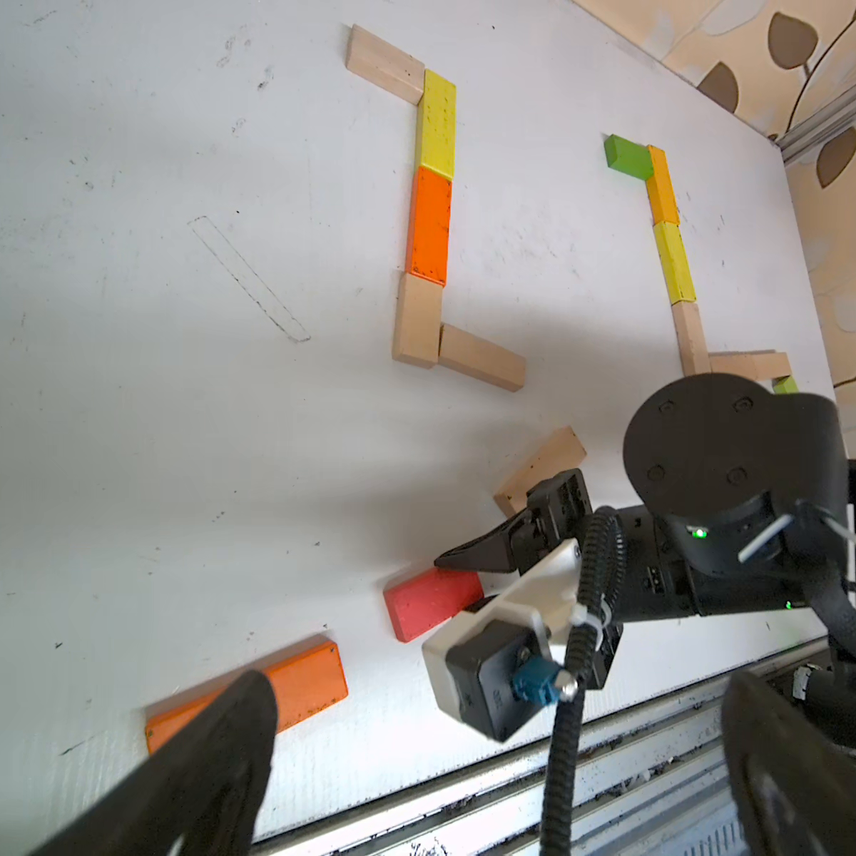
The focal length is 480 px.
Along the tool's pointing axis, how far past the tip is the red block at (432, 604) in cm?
16 cm
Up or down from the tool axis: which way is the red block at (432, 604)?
down
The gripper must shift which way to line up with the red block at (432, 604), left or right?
left
